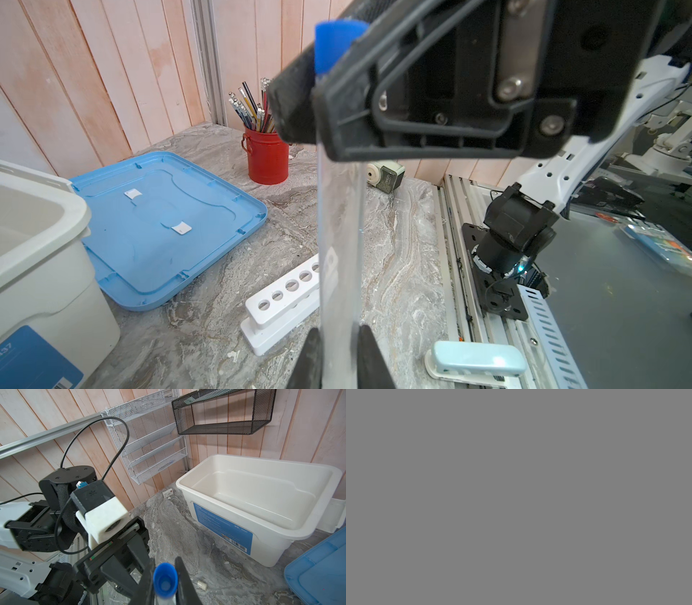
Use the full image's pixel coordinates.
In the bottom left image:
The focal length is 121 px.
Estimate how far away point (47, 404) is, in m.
0.433
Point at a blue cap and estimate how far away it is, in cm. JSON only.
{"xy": [164, 579], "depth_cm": 7.3}
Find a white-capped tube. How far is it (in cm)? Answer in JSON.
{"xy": [198, 584], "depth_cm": 31.9}
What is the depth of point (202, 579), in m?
0.334
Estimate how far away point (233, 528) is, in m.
0.315
